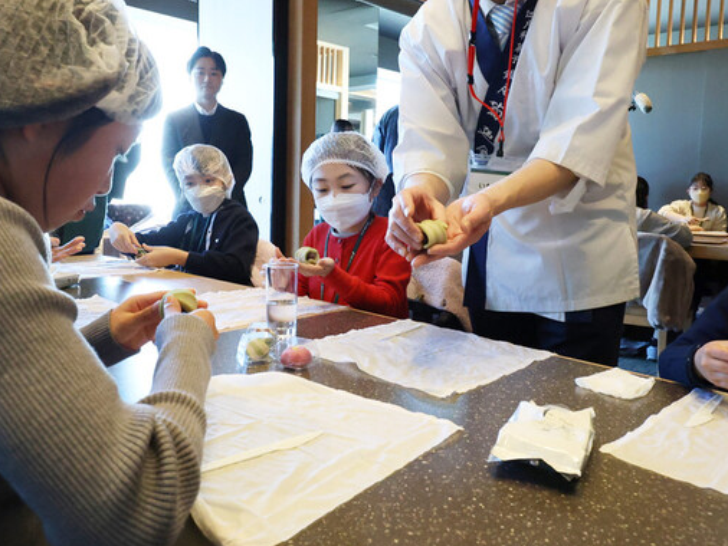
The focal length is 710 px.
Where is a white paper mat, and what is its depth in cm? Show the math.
Pixel: (292, 459)
Endpoints: (200, 490), (442, 418)
Size in pixels = sqrt((442 - 200)^2 + (490 - 418)^2) = 252 px
Physical size ≈ 26.8 cm
Depth = focal length * physical size / size in pixels = 710 * 26.8 / 252 = 75.5 cm
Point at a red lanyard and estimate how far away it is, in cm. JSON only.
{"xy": [507, 58], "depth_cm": 119.0}
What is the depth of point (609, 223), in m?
1.135
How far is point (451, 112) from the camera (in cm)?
124.8
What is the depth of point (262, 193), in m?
3.405
